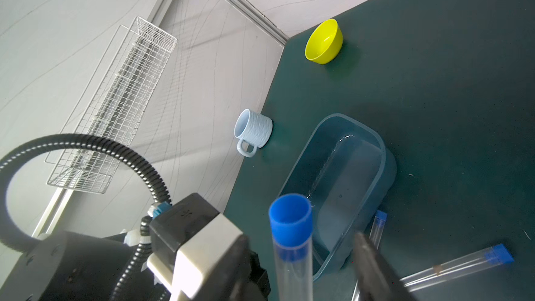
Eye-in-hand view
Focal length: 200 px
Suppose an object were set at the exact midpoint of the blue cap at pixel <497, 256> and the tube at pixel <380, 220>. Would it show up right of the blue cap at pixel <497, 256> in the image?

no

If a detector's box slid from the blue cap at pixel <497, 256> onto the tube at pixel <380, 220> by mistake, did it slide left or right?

left

